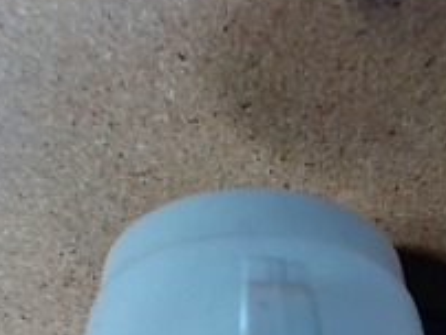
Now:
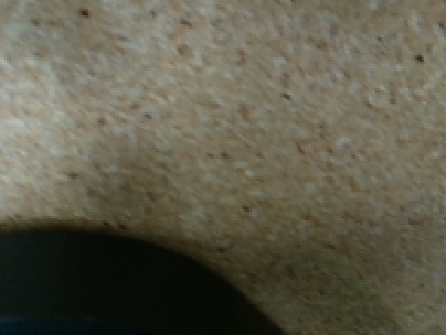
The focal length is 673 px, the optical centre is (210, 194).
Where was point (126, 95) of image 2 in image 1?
[413, 173]
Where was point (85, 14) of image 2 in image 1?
[393, 133]
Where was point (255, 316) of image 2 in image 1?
out of view
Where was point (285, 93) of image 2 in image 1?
out of view
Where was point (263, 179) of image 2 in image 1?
out of view
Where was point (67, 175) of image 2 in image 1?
[374, 220]
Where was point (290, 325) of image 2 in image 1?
out of view
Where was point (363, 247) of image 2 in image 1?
out of view
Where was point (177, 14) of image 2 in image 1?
out of view
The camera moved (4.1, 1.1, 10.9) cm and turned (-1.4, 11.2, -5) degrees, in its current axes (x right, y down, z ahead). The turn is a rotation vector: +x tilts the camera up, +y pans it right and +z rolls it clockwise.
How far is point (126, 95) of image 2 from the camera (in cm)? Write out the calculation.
In image 1: (413, 173)
Lens distortion: small
Corrected for the turn = (413, 173) rotated by (1.4, -11.2, 5) degrees = (278, 169)
Parallax in x = 278 - 126 = 152 px
Pixels from centre = 278 - 210 = 68 px
Depth = (focal length · move right - pixels from centre · move ahead) / parallax = (673 · 4.1 - 68 · 10.9) / 152 = (2759.3 - 741.2) / 152 = 2018.1 / 152 = 13.3 cm
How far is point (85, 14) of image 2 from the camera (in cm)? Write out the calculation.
In image 1: (393, 133)
Lens distortion: small
Corrected for the turn = (393, 133) rotated by (1.4, -11.2, 5) degrees = (263, 129)
Parallax in x = 263 - 85 = 178 px
Pixels from centre = 263 - 210 = 53 px
Depth = (focal length · move right - pixels from centre · move ahead) / parallax = (673 · 4.1 - 53 · 10.9) / 178 = (2759.3 - 577.7) / 178 = 2181.6 / 178 = 12.3 cm
